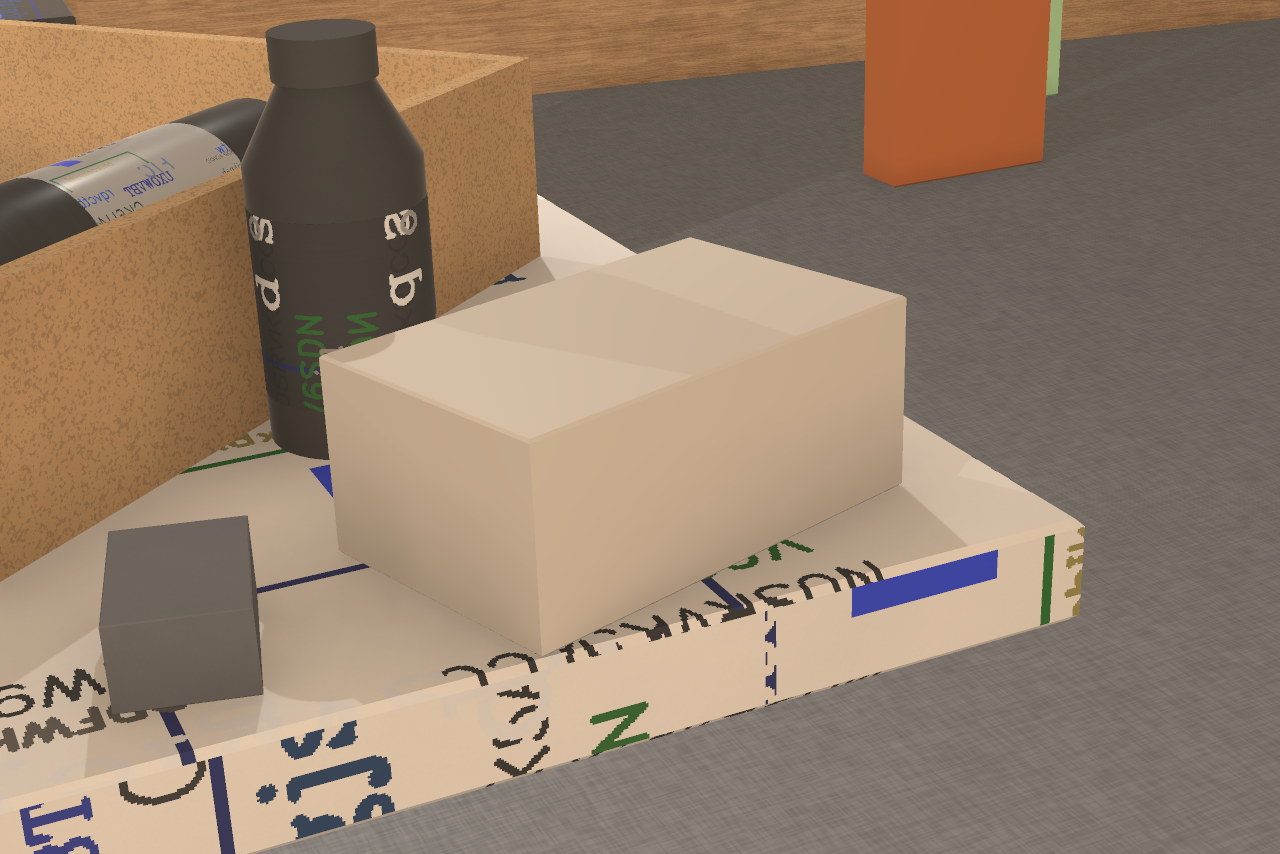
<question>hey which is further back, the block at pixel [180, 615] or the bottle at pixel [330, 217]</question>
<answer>the bottle</answer>
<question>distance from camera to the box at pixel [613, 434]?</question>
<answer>roughly 43.4 cm</answer>
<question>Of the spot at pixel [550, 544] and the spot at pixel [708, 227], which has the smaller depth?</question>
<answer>the spot at pixel [550, 544]</answer>
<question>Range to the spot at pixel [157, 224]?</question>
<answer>roughly 51.7 cm</answer>
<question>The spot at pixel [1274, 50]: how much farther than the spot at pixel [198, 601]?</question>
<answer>roughly 359.3 cm</answer>
